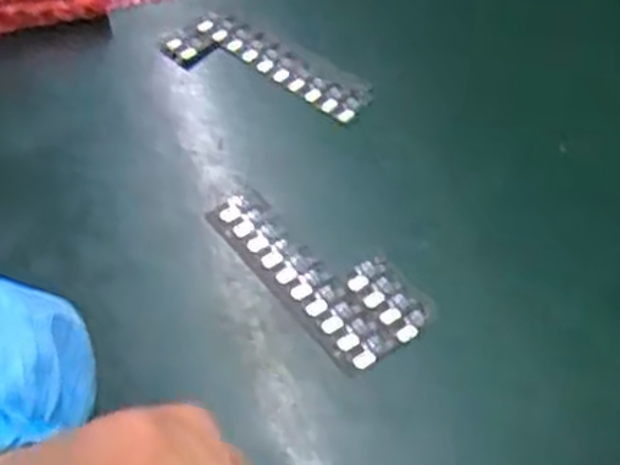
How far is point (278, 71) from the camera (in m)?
0.463
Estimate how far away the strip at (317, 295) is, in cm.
40.4
